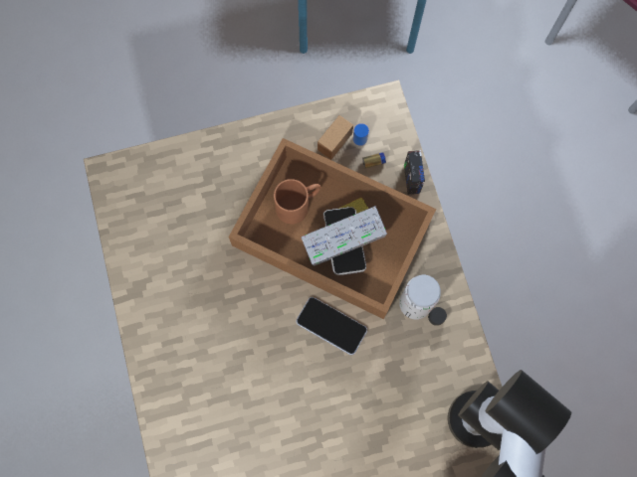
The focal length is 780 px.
Which is closer to where the photo was taken from, the box seen at (334, 137) or the point at (562, 396)?
Answer: The box seen at (334, 137)
In this photo, does the cylinder seen at (360, 134) lie less than 11 feet from the point the shot was taken from?
Answer: Yes
How far is the phone seen at (331, 325) from me, looking through this camera? Report lengths in feet.
Answer: 5.6 feet
